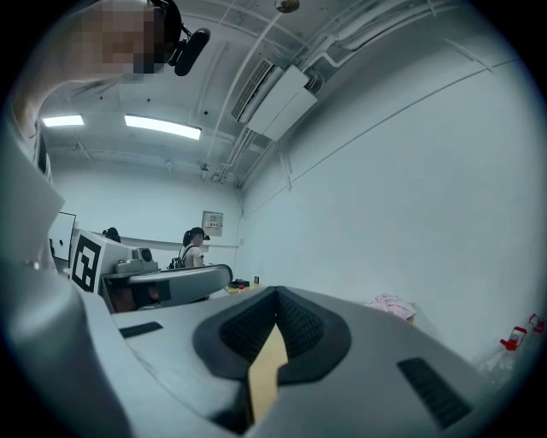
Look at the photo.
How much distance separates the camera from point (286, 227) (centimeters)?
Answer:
175.2 centimeters
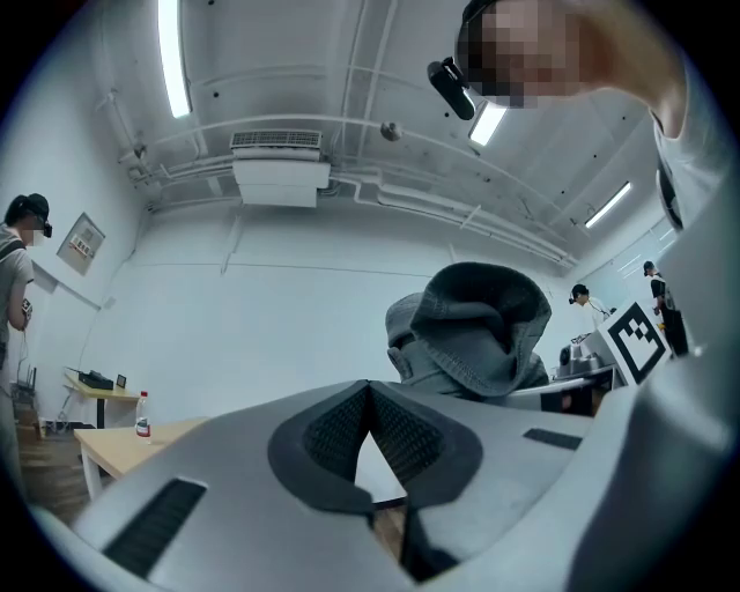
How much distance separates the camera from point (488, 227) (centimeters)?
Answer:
207.4 centimeters
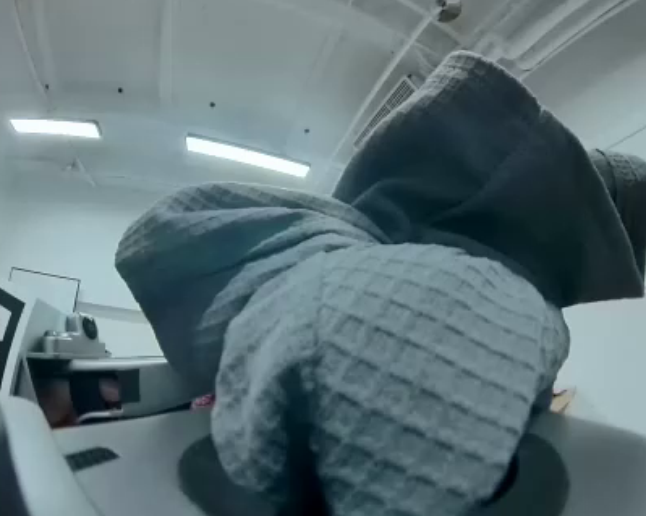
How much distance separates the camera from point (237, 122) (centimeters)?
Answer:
262.8 centimeters
